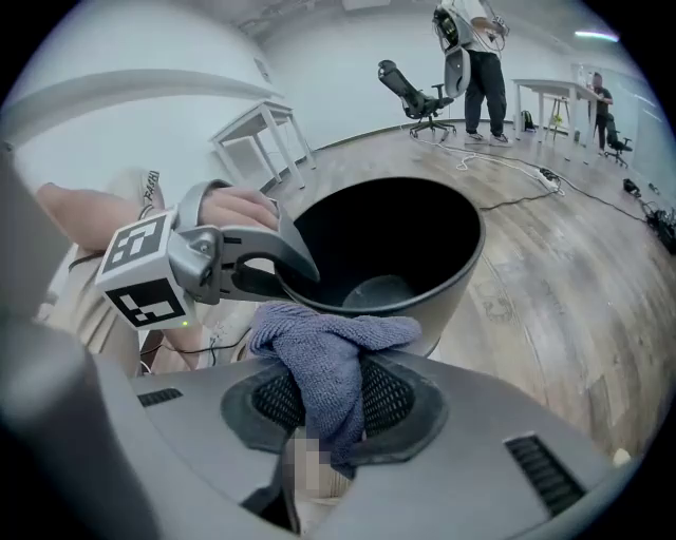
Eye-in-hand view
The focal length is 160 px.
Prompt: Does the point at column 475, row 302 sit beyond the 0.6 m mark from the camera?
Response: No.

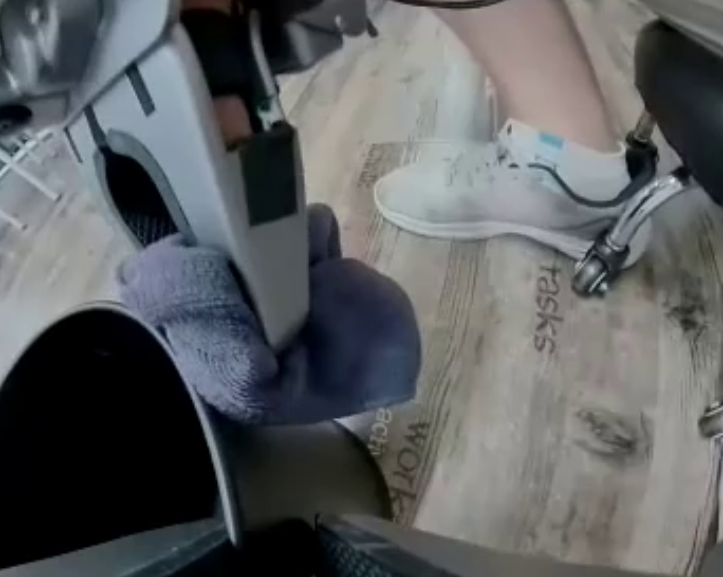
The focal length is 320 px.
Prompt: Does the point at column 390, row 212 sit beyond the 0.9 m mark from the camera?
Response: No.

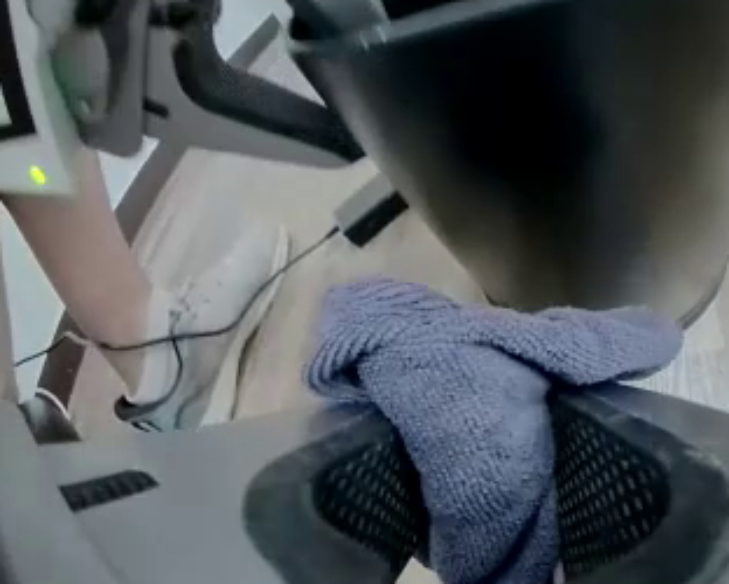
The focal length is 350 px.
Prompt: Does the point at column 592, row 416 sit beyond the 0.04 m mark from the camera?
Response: Yes.

